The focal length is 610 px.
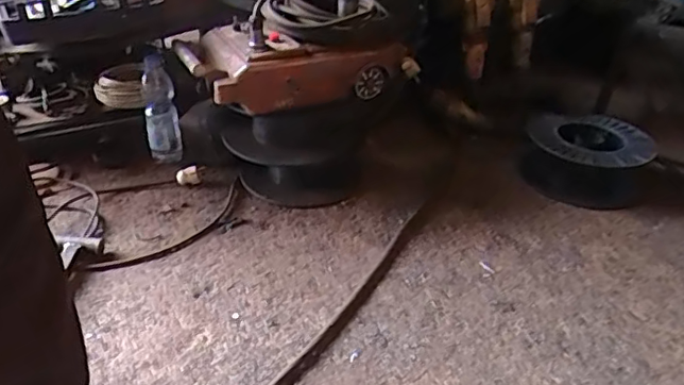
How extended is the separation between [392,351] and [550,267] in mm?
349

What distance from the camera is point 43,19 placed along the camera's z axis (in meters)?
1.035

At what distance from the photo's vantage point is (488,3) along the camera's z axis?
5.064ft

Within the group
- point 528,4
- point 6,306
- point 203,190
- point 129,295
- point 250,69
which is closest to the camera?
point 6,306

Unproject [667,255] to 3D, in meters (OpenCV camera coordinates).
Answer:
(0.564, 0.110, 1.060)

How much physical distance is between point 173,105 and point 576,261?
0.873 m

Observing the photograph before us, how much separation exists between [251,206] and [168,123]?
0.285 meters

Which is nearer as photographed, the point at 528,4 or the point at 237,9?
the point at 237,9

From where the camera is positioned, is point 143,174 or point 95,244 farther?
point 143,174

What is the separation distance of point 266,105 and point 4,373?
0.676 meters

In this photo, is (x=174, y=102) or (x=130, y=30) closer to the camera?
(x=130, y=30)

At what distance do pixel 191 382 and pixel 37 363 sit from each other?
342 millimetres

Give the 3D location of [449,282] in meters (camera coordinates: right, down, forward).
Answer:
(0.184, 0.153, 1.044)

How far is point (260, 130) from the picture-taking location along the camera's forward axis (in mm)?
1236

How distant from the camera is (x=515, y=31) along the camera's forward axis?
157.8 centimetres

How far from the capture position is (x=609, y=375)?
856 millimetres

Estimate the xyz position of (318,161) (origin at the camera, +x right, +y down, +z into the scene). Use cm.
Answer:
(-5.0, -6.5, 127.5)

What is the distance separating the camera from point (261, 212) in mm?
1218

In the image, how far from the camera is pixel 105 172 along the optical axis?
1.307 m

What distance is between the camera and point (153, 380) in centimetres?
85.4

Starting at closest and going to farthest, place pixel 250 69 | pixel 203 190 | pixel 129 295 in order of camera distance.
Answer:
1. pixel 129 295
2. pixel 250 69
3. pixel 203 190

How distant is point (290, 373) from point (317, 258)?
27.4cm

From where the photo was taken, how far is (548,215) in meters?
1.240
